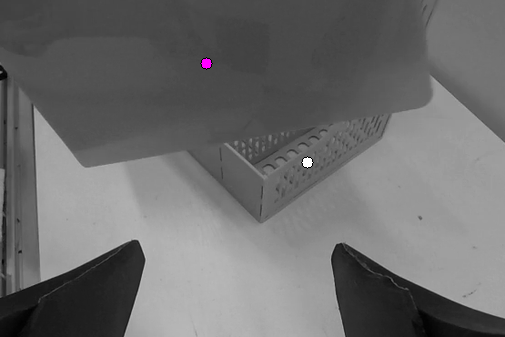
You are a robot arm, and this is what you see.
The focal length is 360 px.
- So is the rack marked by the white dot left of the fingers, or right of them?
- Going by the photo, right.
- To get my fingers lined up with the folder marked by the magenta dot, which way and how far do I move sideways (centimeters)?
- Estimate: 1.9 cm to the left.
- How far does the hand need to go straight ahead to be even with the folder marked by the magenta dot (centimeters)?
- Approximately 10.2 cm.
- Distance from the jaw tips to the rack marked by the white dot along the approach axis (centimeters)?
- 24.8 cm in the pointing direction.
